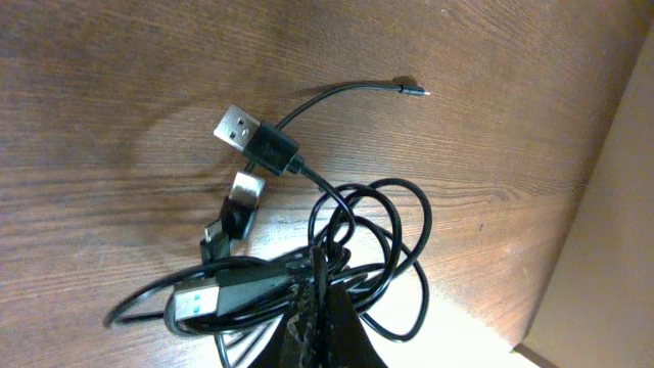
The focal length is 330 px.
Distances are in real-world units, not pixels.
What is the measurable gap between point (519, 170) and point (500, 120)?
0.115 m

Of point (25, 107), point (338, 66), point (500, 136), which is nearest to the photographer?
point (25, 107)

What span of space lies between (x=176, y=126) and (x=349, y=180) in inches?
5.14

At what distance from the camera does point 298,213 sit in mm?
232

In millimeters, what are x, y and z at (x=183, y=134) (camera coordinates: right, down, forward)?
(-74, -25, 168)

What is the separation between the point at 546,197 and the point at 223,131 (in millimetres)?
575

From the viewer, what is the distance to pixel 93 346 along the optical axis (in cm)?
17.3

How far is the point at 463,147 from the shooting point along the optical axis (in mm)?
341

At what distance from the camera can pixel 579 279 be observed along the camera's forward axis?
28.48 inches

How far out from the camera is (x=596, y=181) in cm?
70.4

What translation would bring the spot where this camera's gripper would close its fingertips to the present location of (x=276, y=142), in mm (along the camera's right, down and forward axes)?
(-26, -56, 79)

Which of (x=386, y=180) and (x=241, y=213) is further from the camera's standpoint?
(x=386, y=180)

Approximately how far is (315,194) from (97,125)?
0.134m

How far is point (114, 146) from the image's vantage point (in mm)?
151

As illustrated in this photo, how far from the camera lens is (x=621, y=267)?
2.204 ft

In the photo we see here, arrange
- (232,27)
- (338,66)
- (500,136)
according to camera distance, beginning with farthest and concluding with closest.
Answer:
1. (500,136)
2. (338,66)
3. (232,27)

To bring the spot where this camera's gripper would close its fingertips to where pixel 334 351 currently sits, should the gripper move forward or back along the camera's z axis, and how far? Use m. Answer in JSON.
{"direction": "back", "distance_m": 0.035}

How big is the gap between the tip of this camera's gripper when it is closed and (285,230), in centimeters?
13.7

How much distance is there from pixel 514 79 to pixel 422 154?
0.538 ft

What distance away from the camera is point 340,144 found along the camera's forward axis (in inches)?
9.30

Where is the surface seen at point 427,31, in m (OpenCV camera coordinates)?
(0.077, -0.119, 0.256)

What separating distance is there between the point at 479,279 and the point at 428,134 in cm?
29.4

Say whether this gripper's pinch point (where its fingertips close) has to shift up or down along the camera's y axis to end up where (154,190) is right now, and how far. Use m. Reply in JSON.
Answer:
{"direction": "up", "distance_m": 0.031}

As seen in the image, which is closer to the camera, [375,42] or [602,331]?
[375,42]

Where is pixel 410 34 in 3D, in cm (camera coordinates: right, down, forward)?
(6.1, -11.2, 24.5)

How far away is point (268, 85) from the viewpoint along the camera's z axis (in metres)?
0.189

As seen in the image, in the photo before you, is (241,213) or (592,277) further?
(592,277)
